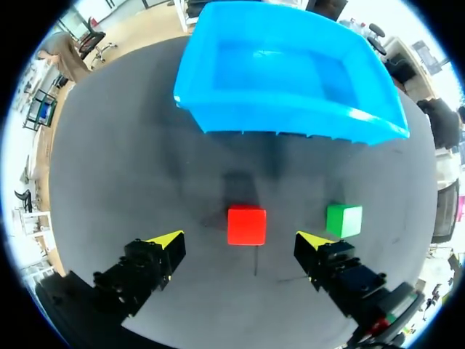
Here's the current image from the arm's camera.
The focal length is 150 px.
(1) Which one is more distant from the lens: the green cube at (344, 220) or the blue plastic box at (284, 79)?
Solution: The blue plastic box
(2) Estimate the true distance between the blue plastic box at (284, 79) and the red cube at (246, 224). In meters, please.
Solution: Roughly 0.163 m
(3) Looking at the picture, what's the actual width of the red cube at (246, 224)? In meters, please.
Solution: Roughly 0.029 m
